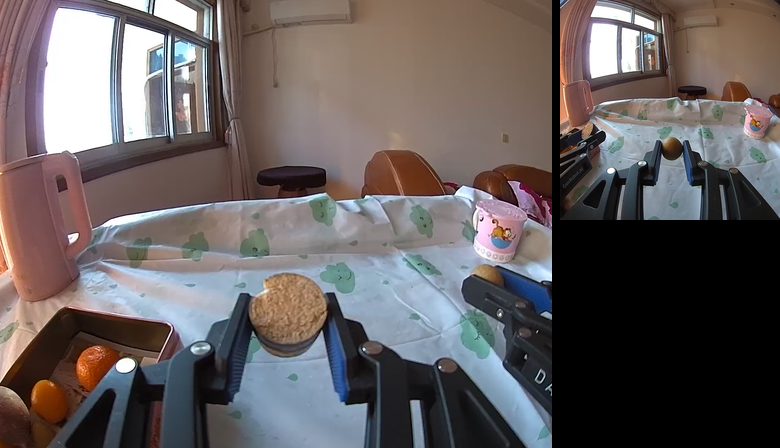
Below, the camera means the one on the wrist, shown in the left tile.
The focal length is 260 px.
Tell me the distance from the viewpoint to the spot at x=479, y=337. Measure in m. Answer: 0.170 meters
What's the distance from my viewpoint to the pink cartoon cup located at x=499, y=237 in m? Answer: 0.283 meters
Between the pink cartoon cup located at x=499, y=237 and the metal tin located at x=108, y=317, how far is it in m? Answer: 0.519 meters
